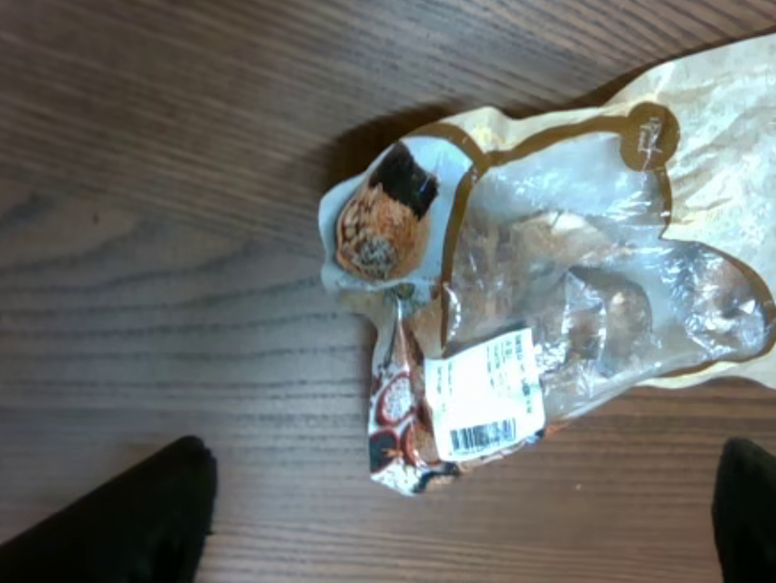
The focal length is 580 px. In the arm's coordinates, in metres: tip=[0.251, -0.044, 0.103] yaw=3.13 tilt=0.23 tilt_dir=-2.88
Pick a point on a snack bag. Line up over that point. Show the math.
Snack bag: at (583, 254)
Where the gripper would land: (390, 267)
Error right in the image ≈ 0.067 m
Error up in the image ≈ -0.003 m
Image right, in the arm's axes = (cos(yaw), sin(yaw)) = (cos(3.13), sin(3.13)) = (-1.000, 0.012)
Image up, in the arm's axes = (-sin(yaw), cos(yaw)) = (-0.012, -1.000)
Move = error right × image right + error up × image up = 0.067 × (-1.000, 0.012) + (-0.003) × (-0.012, -1.000) = (-0.067, 0.004) m
New position = tip + move = (0.251, -0.044) + (-0.067, 0.004) = (0.184, -0.040) m
Length of the move = √((-0.067)² + 0.004²) = 0.067 m
Lined up before moving (within 0.02 m)? 0.067 ≥ 0.02, so no
